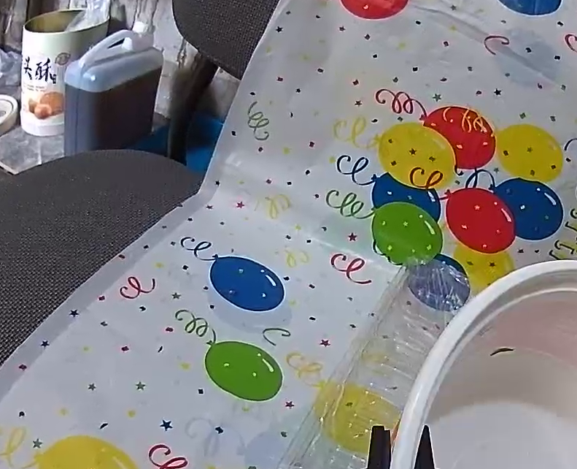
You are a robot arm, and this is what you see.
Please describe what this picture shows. The picture shows a white covering printed with colorful balloons and streamers, with a white round container and a clear plastic tray on it, and dark chairs, a jug and a canister behind.
Quick one: depth of point [424, 6]? The range from the camera to point [424, 6] is 0.271 m.
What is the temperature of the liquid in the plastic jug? The temperature of the liquid cannot be determined from the photo.
Depth of point [74, 185] from the viewer? Point [74, 185] sits 0.320 m from the camera.
Check whether the distance from the camera to point [260, 91] is below 0.2 m. Answer yes or no. No
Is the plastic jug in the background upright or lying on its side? It is upright.
